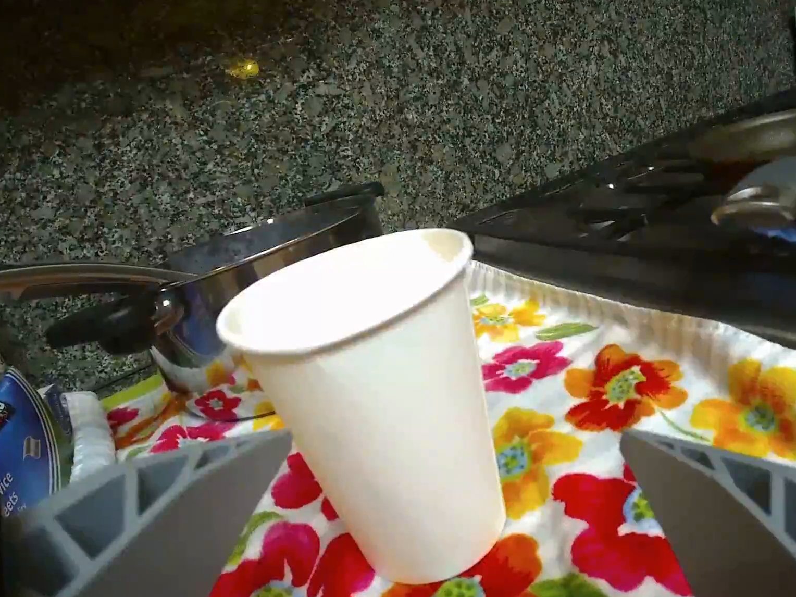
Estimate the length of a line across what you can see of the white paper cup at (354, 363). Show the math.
Real span ≈ 12.1 cm
Endpoints: (340, 248), (380, 574)
Span in the image = √((380 - 340)² + (574 - 248)²) = 328 px
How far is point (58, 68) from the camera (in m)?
0.43
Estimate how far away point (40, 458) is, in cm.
25.3
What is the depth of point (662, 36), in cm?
79.4
